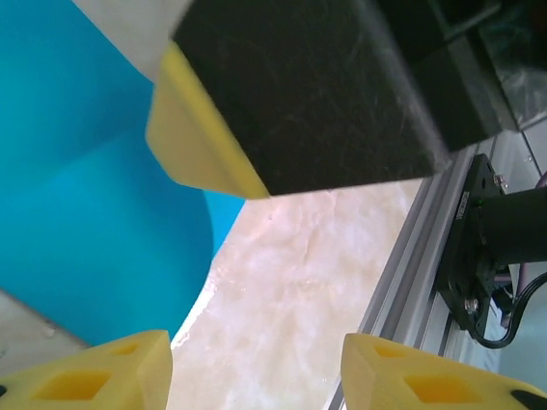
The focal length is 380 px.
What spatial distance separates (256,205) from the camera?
186 mm

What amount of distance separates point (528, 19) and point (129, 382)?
92mm

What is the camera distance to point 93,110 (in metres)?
0.14

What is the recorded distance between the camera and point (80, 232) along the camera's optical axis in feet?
0.41

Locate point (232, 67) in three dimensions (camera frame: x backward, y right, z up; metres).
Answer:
(-0.072, -0.008, 0.026)

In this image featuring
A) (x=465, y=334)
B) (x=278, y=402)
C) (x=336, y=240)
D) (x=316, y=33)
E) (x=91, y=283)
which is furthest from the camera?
(x=465, y=334)

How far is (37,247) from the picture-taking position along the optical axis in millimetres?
116

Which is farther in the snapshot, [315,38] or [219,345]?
[219,345]

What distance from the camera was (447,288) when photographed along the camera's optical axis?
292 millimetres

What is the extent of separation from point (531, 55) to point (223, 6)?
0.180 feet

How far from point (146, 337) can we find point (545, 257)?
32.9 cm

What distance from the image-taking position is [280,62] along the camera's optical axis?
6.8 cm

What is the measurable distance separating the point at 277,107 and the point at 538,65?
0.05m

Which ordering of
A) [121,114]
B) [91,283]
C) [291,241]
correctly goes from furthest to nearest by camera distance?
1. [291,241]
2. [121,114]
3. [91,283]

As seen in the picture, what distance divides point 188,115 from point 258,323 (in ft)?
0.38

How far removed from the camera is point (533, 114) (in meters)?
0.07

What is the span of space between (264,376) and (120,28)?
0.16 m

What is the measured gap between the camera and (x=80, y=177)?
13.0cm

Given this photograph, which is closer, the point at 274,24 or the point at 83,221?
the point at 274,24

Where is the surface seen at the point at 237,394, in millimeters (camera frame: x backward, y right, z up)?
(-156, -15, -79)

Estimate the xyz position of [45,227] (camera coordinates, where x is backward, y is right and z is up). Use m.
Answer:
(-0.119, -0.074, -0.007)

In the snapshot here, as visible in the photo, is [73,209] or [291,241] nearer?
[73,209]

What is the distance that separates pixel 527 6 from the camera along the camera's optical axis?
0.209ft
